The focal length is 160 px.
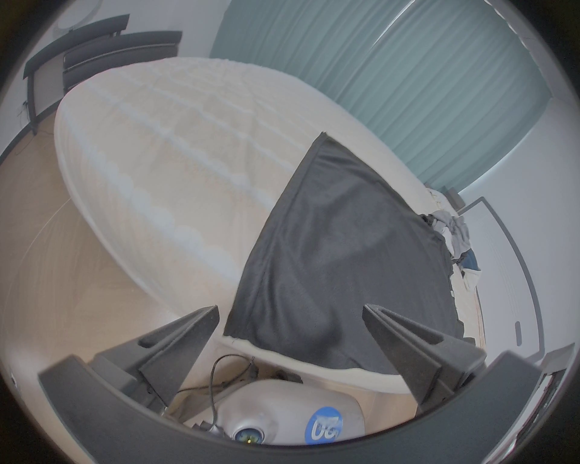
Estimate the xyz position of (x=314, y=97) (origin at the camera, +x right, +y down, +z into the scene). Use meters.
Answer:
(0.120, -0.654, 0.605)

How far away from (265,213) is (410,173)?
4.272ft

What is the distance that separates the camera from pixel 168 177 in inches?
4.52

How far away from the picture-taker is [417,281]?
222mm

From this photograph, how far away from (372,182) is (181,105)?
1.270 feet

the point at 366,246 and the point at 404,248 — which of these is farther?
the point at 404,248

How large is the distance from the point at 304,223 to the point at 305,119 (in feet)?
1.12

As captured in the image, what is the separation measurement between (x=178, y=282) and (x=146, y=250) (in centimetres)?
3.8

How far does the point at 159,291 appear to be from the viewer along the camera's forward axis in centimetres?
11.1

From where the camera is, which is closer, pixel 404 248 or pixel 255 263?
pixel 255 263

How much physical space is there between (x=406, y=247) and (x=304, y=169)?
9.48 inches

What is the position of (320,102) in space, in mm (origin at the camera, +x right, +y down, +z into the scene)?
(144, -604, 590)

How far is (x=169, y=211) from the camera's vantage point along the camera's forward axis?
0.349 feet

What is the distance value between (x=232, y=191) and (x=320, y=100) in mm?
811

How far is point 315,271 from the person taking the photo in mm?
138

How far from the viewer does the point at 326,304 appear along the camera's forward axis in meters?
0.13

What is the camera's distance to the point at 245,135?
196mm

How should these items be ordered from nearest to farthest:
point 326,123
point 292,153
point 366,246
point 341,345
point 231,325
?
point 231,325 → point 341,345 → point 366,246 → point 292,153 → point 326,123

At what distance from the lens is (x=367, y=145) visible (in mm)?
549

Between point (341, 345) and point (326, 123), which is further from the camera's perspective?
point (326, 123)

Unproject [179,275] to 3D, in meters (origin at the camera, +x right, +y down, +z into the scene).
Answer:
(-0.085, 0.034, 0.105)

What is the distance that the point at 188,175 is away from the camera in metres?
0.13

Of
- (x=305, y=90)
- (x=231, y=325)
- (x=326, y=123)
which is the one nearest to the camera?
(x=231, y=325)
